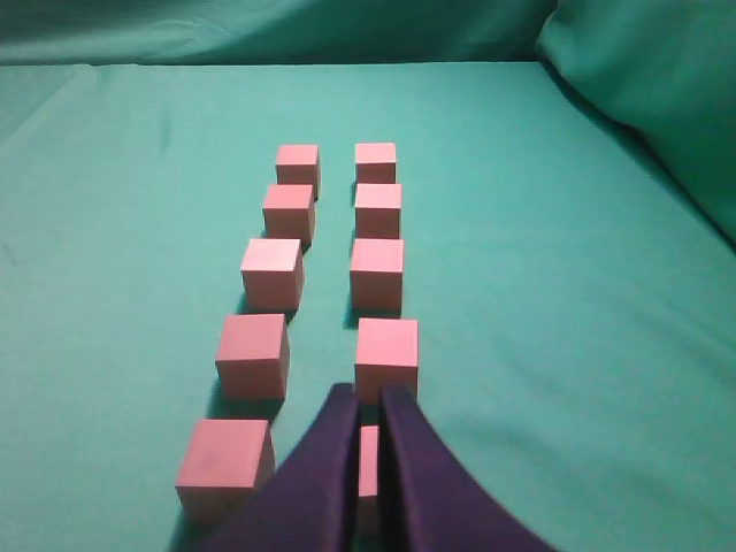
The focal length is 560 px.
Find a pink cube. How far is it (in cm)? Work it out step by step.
Position in the image: (386, 359)
Edge pixels: (355, 361), (418, 361)
Apparent size = 418 - 355 = 63 px
True size ≈ 2.9 cm
Depth = focal length × true size / apparent size = 560 × 2.9 / 63 = 25.8 cm
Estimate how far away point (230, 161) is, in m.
0.485
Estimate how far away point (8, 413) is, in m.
0.277
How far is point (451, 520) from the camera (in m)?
0.070
